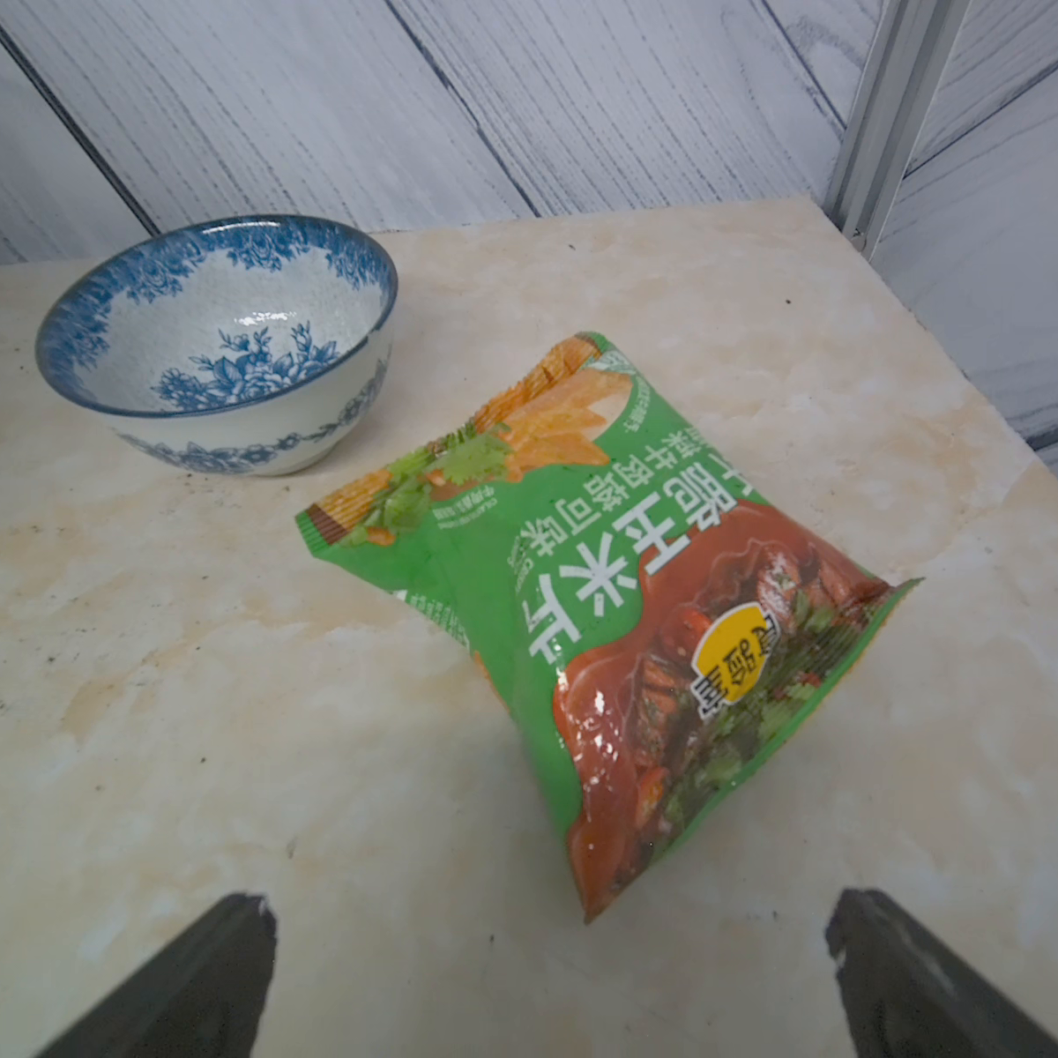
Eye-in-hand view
required jaw opening for the patterned bowl: 11.3cm
the patterned bowl distance from lens: 24.7cm
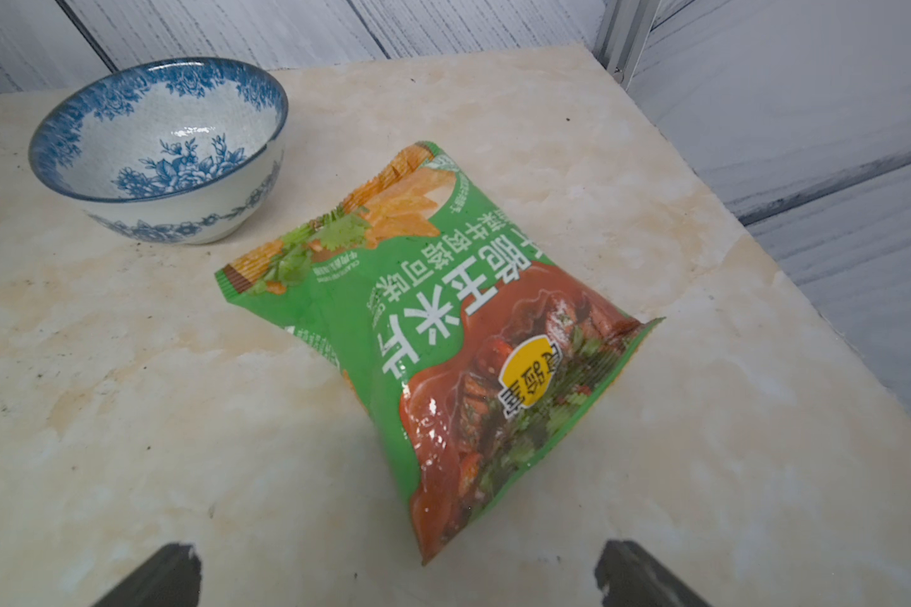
the patterned bowl distance from lens: 24.7cm
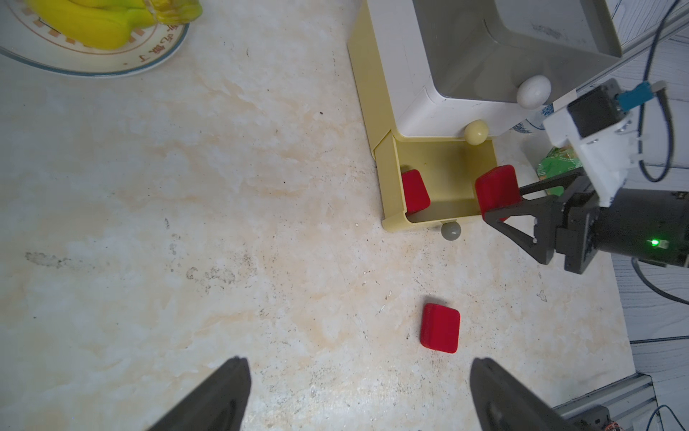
the red box at (441, 318) distance from lens: 34.1cm
